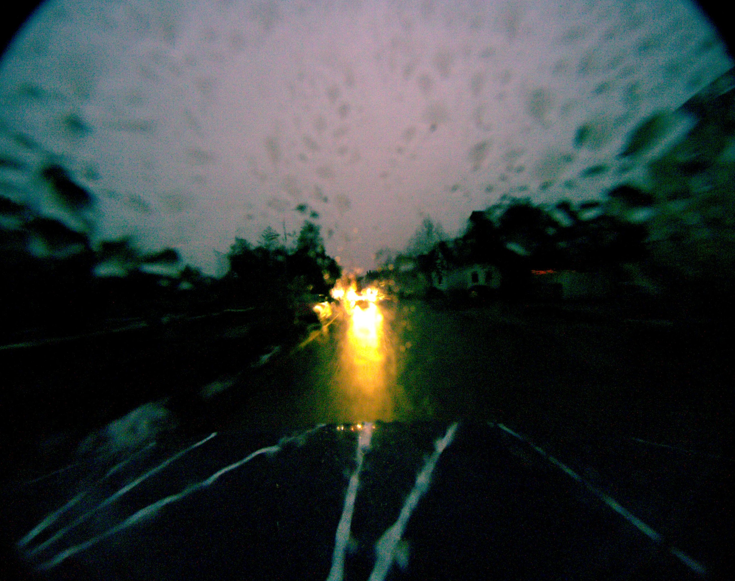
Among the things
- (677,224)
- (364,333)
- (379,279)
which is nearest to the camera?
(364,333)

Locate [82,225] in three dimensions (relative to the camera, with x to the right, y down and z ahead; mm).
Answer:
(-7490, -1765, 6748)

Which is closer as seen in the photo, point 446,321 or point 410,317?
point 446,321

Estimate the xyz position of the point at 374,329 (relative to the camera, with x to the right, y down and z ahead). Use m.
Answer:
(0.25, 1.56, 11.16)

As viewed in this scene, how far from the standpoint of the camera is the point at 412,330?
10.9 meters

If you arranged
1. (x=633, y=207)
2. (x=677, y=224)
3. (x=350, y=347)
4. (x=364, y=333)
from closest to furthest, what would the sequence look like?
(x=350, y=347), (x=364, y=333), (x=677, y=224), (x=633, y=207)

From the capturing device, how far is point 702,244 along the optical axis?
39.1ft

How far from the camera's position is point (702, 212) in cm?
1160

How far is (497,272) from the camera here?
28.4 metres

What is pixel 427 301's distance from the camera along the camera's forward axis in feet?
106

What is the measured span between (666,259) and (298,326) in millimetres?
18211

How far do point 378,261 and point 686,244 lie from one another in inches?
2246

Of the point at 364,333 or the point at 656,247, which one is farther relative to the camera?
the point at 656,247

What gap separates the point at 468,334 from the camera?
9.54 m

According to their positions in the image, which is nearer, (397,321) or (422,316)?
(397,321)

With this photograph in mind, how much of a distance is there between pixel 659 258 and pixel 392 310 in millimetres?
15907

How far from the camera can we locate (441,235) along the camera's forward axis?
3277 cm

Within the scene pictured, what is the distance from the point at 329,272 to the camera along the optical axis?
129 ft

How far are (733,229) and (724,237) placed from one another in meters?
0.35

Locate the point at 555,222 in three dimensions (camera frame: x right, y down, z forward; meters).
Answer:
(16.14, -6.14, 22.31)

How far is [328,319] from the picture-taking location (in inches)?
615

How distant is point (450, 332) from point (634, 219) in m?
21.3

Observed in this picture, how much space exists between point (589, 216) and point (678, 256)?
10303mm
